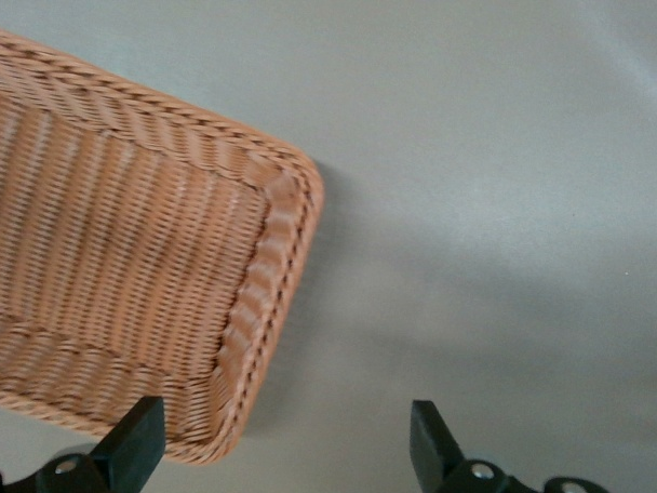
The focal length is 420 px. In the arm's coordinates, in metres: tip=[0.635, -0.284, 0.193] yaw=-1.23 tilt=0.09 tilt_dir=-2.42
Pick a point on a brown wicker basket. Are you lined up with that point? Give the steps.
Brown wicker basket: pixel (139, 224)
Where the gripper would land: (294, 300)
Offset right in the image ≈ -0.120 m
Offset up in the image ≈ 0.067 m
Image right, in the arm's axes = (cos(yaw), sin(yaw)) = (cos(-1.23), sin(-1.23)) = (0.334, -0.942)
Image up, in the arm's axes = (-sin(yaw), cos(yaw)) = (0.942, 0.334)
Move = offset right × image right + offset up × image up = -0.120 × (0.334, -0.942) + 0.067 × (0.942, 0.334) = (0.023, 0.135) m
New position = tip + move = (0.635, -0.284) + (0.023, 0.135) = (0.658, -0.149) m
Length of the move = √(0.023² + 0.135²) = 0.137 m
Lined up (within 0.02 m)? 0.137 ≥ 0.02, so no
